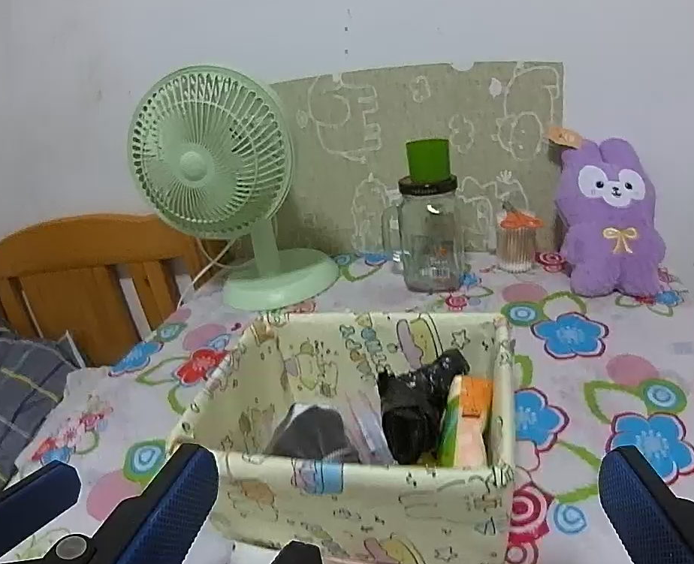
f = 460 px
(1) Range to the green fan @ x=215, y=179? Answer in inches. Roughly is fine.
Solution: 20
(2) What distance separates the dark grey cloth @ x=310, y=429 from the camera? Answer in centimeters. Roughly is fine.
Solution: 27
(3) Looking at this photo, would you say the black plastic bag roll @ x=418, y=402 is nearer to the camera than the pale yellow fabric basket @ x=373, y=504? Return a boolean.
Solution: false
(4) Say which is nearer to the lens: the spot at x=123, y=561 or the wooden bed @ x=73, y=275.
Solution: spot at x=123, y=561
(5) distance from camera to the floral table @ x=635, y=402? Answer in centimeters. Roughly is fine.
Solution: 33
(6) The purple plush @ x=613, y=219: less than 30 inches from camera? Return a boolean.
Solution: true
